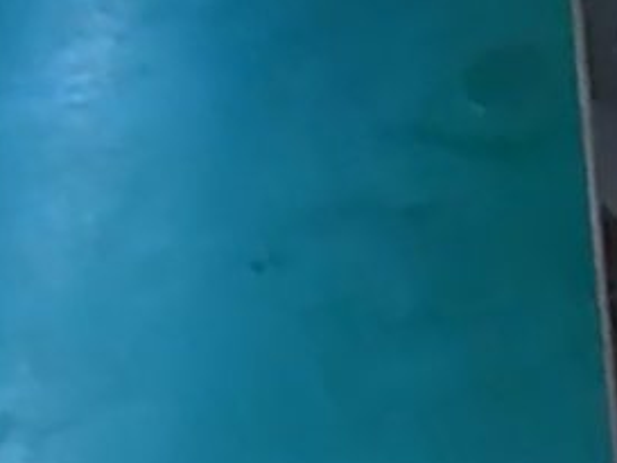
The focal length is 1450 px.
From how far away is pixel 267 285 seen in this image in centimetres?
40.6

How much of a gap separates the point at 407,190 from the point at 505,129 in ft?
0.115

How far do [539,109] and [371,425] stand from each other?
0.366 ft

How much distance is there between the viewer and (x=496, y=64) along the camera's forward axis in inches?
17.14

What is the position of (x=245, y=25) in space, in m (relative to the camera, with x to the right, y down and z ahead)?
(-0.021, -0.067, 0.469)

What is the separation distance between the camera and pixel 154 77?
1.502 ft

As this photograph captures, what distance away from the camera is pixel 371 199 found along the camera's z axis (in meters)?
0.415

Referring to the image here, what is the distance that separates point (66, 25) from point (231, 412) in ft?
0.509

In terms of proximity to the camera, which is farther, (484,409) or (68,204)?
(68,204)

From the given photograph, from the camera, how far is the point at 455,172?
41.8 centimetres

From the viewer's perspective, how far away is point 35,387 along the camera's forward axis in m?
0.395

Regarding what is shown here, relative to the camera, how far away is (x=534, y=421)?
0.360 m

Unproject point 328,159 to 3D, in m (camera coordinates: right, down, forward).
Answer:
(0.006, -0.021, 0.425)

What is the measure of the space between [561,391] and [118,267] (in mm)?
131

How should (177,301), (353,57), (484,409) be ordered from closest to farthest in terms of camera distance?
(484,409), (177,301), (353,57)

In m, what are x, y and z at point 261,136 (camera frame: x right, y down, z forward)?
(-0.014, -0.029, 0.435)

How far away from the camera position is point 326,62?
44.9 centimetres

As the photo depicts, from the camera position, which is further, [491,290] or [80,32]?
[80,32]

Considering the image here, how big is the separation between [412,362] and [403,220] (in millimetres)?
48

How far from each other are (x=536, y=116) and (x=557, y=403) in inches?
3.85

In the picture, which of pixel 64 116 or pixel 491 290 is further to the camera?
pixel 64 116

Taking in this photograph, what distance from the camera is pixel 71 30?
47.1 centimetres

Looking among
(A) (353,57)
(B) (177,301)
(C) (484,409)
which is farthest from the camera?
(A) (353,57)
